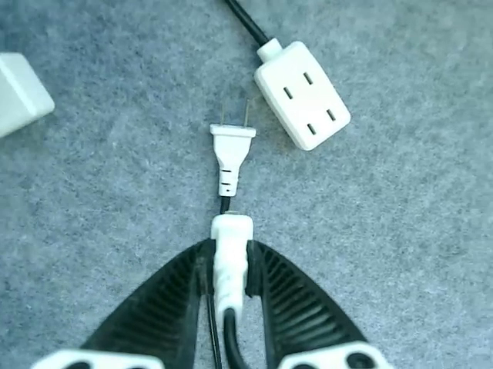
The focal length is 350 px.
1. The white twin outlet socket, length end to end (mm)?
50 millimeters
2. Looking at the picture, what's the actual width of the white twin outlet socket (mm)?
31 millimeters
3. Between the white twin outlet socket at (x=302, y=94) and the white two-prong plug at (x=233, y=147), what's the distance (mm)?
45 millimeters
